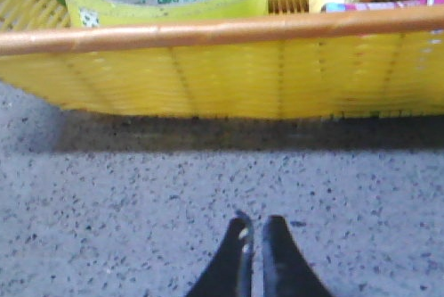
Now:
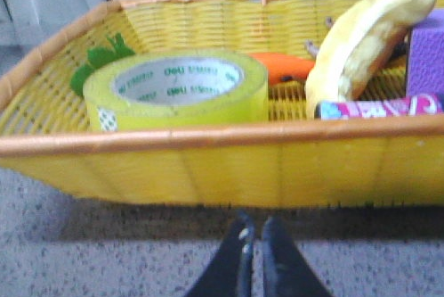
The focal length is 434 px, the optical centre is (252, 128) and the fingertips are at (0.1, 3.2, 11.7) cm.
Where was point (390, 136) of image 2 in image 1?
[405, 32]
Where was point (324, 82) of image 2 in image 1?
out of view
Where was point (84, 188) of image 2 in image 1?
[70, 97]
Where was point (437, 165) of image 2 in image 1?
out of view
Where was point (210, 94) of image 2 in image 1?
out of view
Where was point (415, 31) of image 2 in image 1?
out of view
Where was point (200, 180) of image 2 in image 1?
[194, 88]
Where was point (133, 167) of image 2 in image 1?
[120, 71]
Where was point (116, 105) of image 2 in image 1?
[99, 6]
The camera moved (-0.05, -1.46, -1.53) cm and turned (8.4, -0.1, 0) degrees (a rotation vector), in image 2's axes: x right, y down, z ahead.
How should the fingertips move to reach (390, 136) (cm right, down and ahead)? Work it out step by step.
In image 1: (405, 32)
Lens distortion: small
Corrected for the turn = (405, 32) rotated by (-8.4, 0.1, 0) degrees = (403, 97)
Parallax in y = 97 - 136 = -39 px
Pixels from centre = 97 - 128 = -31 px
Depth = (focal length × move down - pixels from centre × move ahead) / parallax = (434 × (-1.46) - (-31) × (-1.53)) / (-39) = (-633.64 - 47.43) / (-39) = -681.07 / (-39) = 17.5 cm
Right of the camera = (x - centre x) × depth / focal length = (390 - 252) × 17.5 / 434 = 5.6 cm
Down from the camera = (y - centre y) × depth / focal length = (136 - 128) × 17.5 / 434 = 0.3 cm
From the fingertips = (right, down, depth) - fingertips = (5.6, 0.3, 17.5) - (0.1, 3.2, 11.7) = (5.5, -2.9, 5.8) cm
Would closing now pinch that exact spot? no
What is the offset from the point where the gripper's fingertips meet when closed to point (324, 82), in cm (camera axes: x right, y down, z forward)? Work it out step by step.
In image 1: out of view, so can't triangulate
Depth ≈ 30.9 cm
Right of the camera = (x - centre x) × depth / focal length = (324 - 252) × 30.9 / 434 = 5.1 cm
Down from the camera = (y - centre y) × depth / focal length = (82 - 128) × 30.9 / 434 = -3.3 cm
From the fingertips = (right, down, depth) - fingertips = (5.1, -3.3, 30.9) - (0.1, 3.2, 11.7) = (5.0, -6.5, 19.2) cm
Would closing now pinch that exact spot? no
